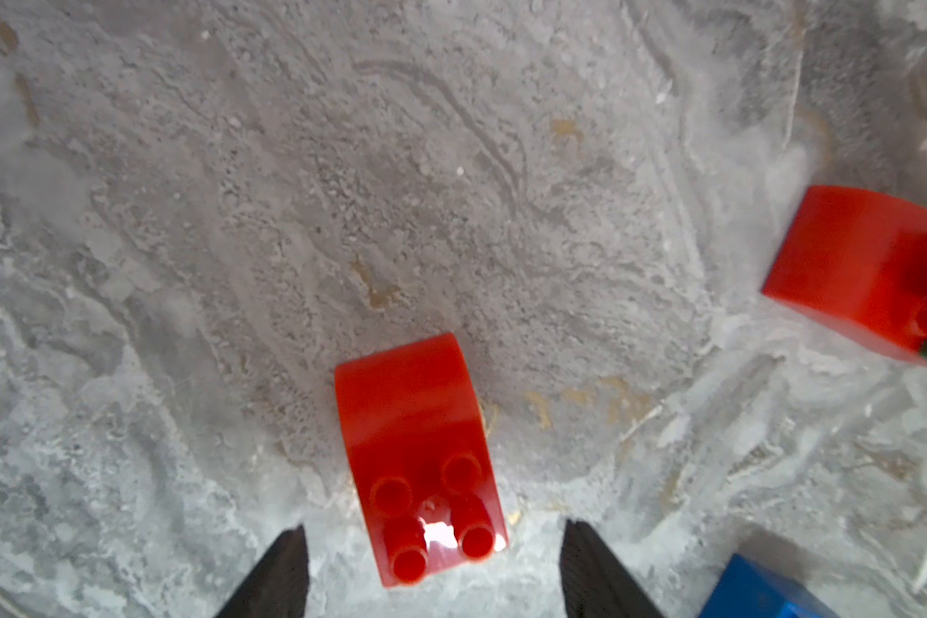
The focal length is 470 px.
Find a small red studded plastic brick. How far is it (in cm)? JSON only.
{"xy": [412, 425], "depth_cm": 10.4}
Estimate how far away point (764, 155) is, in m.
0.126
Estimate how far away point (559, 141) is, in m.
0.118
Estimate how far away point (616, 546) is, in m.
0.136
